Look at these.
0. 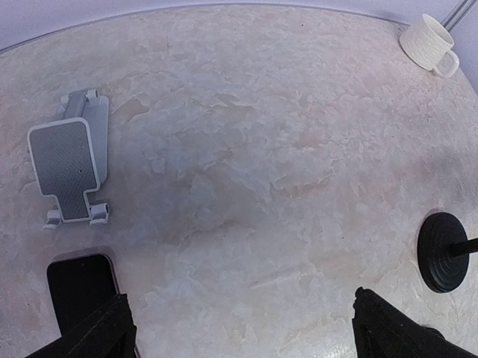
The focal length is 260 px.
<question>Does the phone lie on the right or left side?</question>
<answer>left</answer>
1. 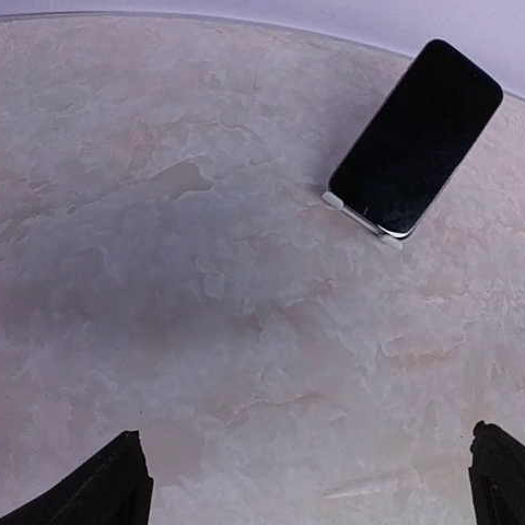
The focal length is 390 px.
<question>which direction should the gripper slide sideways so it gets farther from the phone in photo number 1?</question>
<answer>left</answer>
